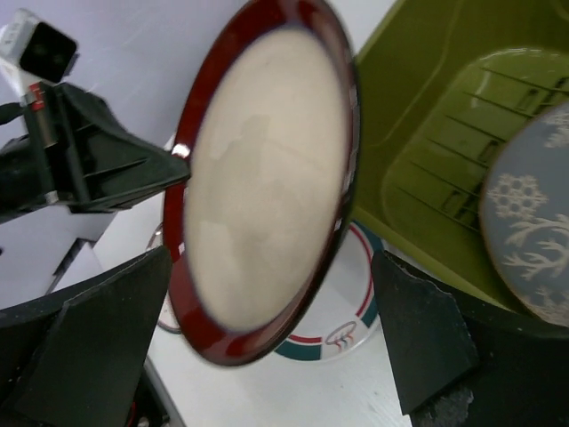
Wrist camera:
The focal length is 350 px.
end effector lateral offset to the bin at (x=427, y=107): Right by 6 inches
tool tip to the grey patterned plate at (x=534, y=222): 10 inches
the bin at (x=427, y=107) forward distance from tips along the gripper's pointing direction: 10 inches
